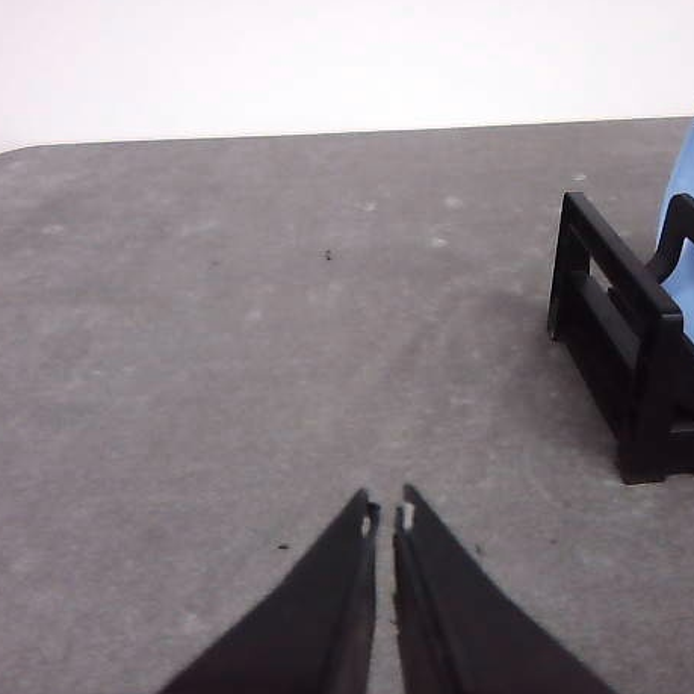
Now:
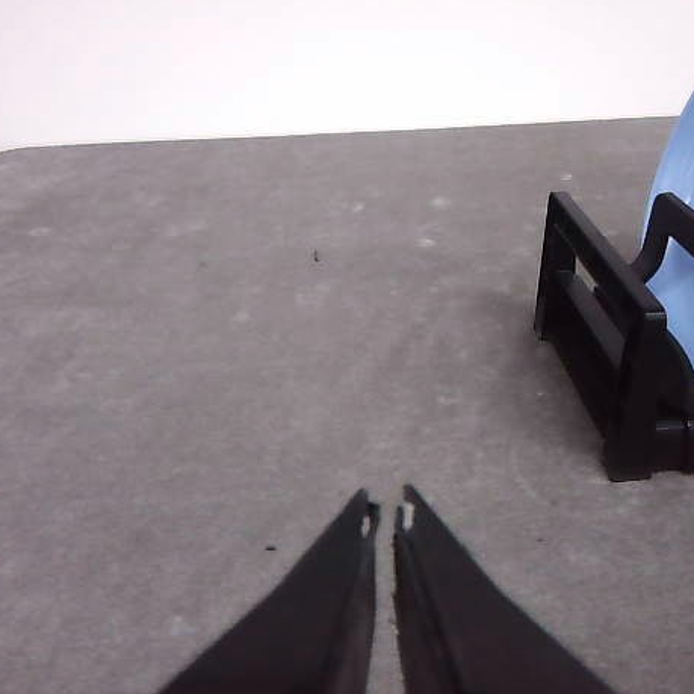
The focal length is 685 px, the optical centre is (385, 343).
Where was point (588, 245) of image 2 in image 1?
[604, 246]
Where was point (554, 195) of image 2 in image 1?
[568, 195]
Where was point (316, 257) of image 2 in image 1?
[329, 257]
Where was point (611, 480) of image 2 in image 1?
[625, 482]
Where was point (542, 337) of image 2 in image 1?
[554, 338]
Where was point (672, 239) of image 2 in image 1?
[687, 240]
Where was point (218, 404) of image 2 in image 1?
[231, 402]
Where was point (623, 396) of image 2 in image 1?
[638, 398]
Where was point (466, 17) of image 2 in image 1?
[479, 17]
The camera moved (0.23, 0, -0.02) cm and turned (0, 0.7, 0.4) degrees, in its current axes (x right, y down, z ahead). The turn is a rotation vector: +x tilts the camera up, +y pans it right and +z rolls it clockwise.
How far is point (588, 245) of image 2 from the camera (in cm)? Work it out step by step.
In image 1: (604, 246)
Lens distortion: small
With the camera's turn undone = (604, 246) rotated by (0, -0.7, -0.4) degrees = (594, 245)
Shift in x = 594 - 588 = 6 px, too small to triangulate
Depth ≈ 29.5 cm
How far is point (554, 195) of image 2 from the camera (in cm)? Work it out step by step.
In image 1: (568, 195)
Lens distortion: small
With the camera's turn undone = (568, 195) rotated by (0, -0.7, -0.4) degrees = (558, 194)
Shift in x = 558 - 554 = 4 px, too small to triangulate
Depth ≈ 33.8 cm
